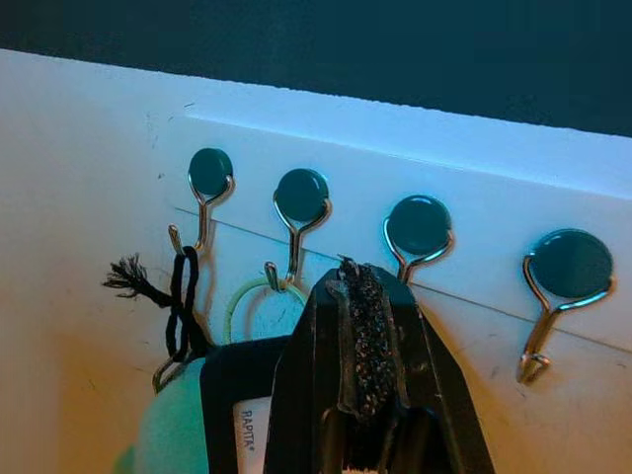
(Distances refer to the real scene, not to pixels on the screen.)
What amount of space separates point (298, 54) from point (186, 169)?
0.216ft

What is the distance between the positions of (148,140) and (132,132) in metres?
0.011

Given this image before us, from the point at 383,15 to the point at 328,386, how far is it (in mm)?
118

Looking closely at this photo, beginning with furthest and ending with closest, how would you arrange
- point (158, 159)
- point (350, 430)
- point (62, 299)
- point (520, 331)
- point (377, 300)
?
point (62, 299), point (158, 159), point (520, 331), point (377, 300), point (350, 430)

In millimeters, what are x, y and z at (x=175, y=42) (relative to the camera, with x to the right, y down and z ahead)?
(-60, -80, 171)

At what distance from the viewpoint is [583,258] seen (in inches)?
4.16

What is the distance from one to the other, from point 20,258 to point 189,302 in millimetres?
134

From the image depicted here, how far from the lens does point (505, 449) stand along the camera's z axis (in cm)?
12.1

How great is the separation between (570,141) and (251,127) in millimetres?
106

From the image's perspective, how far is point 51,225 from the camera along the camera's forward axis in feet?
0.698

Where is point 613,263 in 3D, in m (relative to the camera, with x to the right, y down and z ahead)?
(0.078, 0.009, 0.104)

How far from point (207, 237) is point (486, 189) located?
0.107 m

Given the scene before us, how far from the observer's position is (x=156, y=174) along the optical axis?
0.176 metres

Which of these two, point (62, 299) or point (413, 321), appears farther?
point (62, 299)

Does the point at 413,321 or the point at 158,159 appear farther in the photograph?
the point at 158,159

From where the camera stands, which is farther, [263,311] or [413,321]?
[263,311]

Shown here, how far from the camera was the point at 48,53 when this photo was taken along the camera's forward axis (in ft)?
0.685

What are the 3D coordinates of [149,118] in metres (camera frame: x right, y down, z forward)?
(-0.074, -0.049, 0.178)

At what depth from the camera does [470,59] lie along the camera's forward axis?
12.0cm

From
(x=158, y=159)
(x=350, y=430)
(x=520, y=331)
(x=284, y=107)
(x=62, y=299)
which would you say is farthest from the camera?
(x=62, y=299)

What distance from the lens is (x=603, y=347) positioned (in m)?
0.107

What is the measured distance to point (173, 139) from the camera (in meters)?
0.171

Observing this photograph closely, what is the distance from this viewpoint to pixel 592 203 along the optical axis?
10.6 cm
